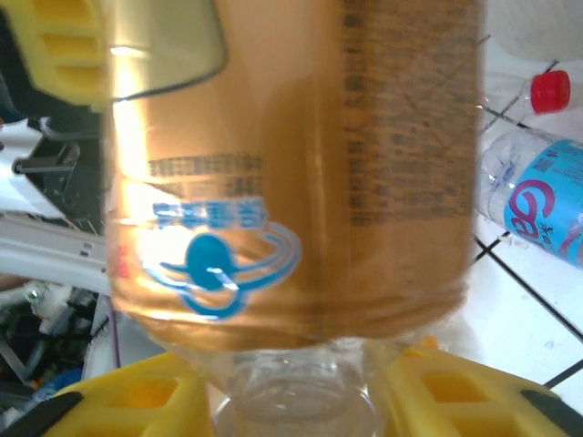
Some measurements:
Question: Of point <423, 312> and point <23, 204>, which one is farther from the camera?
Answer: That would be point <23, 204>.

Question: the depth at point <54, 59>?
Answer: 8.2 cm from the camera.

Question: Give the depth of the brown bottle at pixel <291, 182> relative to the camera.
Answer: It's roughly 5.0 cm from the lens.

Question: Calculate the distance from the brown bottle at pixel <291, 182> to point <54, 59>.
Answer: Around 7.1 cm.

Question: Point <410, 95> and point <23, 204>: distance?
Answer: Approximately 29.0 cm.

